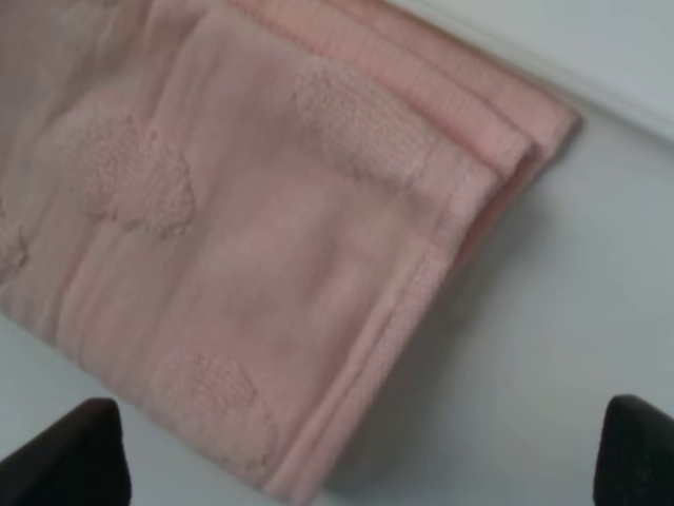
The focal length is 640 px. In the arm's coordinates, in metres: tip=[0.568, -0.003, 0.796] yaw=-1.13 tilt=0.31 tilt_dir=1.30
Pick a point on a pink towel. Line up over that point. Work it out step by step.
Pink towel: at (239, 210)
Going straight down, the gripper lands at: (380, 348)
Gap right in the picture ~ -0.039 m
Gap up in the picture ~ 0.032 m
Picture right, in the arm's axes = (cos(yaw), sin(yaw)) = (cos(-1.13), sin(-1.13)) = (0.427, -0.904)
Picture up, in the arm's axes = (-sin(yaw), cos(yaw)) = (0.904, 0.427)
Move = gap right * picture right + gap up * picture up = -0.039 * (0.427, -0.904) + 0.032 * (0.904, 0.427) = (0.012, 0.049) m
Target = tip + move = (0.568, -0.003) + (0.012, 0.049) = (0.580, 0.046) m
Distance to move = sqrt(0.012**2 + 0.049**2) = 0.050 m
Lined up to begin with (within 0.02 m)? 0.050 >= 0.02, so no
